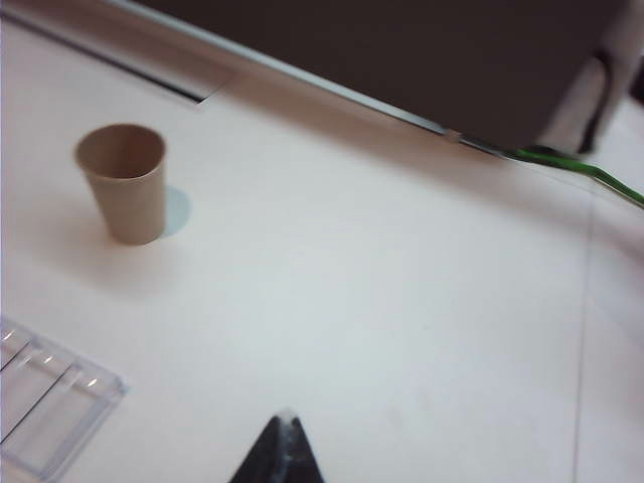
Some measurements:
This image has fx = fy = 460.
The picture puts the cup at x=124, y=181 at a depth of 365 millimeters.
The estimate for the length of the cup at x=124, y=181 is 107 millimeters.
